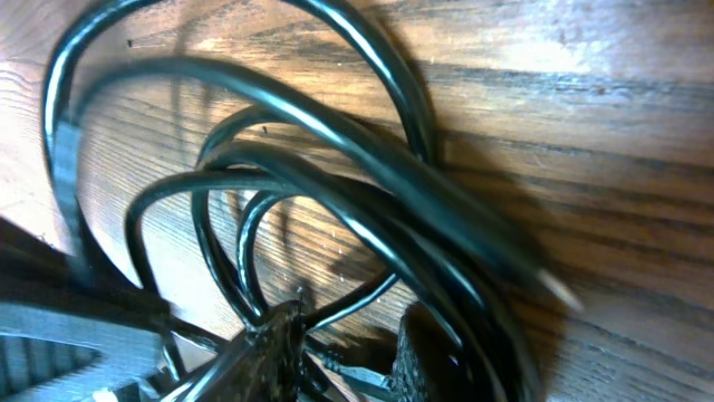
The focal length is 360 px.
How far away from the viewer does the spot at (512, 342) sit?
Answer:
70 millimetres or so.
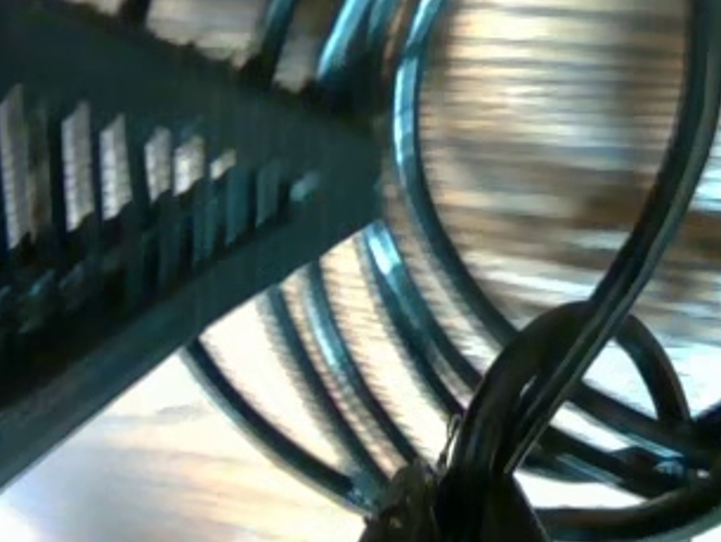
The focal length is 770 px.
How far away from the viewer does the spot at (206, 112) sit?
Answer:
95 millimetres or so.
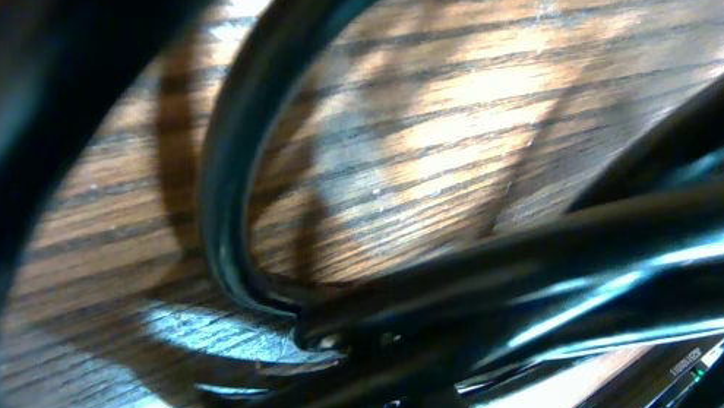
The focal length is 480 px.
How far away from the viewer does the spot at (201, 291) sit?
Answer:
87 millimetres or so.
